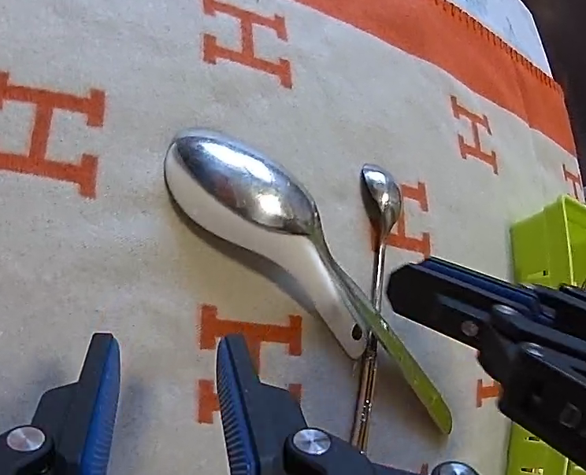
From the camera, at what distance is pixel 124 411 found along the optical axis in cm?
15.2

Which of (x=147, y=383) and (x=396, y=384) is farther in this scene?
(x=396, y=384)

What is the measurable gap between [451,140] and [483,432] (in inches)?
6.82

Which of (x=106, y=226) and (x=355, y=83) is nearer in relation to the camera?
(x=106, y=226)

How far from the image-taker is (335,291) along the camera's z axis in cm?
19.9

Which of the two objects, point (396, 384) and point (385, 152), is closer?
point (396, 384)

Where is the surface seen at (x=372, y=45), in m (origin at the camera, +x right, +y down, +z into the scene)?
(0.050, -0.109, 0.264)

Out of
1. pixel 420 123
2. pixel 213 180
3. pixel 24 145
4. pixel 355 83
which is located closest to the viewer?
pixel 24 145

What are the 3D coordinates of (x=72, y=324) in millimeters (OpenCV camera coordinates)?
(-72, 30, 148)

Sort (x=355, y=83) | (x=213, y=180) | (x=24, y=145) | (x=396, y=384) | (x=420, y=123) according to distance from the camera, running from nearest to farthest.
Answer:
(x=24, y=145), (x=213, y=180), (x=396, y=384), (x=355, y=83), (x=420, y=123)

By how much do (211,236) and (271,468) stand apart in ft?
0.38

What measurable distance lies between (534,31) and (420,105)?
0.993 feet

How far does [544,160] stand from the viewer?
0.36 meters

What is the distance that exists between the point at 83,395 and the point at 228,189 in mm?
105

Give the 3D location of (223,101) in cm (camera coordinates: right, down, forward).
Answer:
(-2.8, -5.7, 19.9)

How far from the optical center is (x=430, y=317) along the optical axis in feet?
0.64

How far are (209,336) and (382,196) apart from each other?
10.9cm

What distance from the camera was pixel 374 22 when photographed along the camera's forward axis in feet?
0.89

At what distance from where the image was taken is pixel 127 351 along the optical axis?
0.16 meters

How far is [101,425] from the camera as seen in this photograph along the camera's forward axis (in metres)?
0.08

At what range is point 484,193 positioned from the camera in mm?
295

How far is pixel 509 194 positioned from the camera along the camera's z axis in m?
0.32

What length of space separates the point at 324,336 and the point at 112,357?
11.5cm
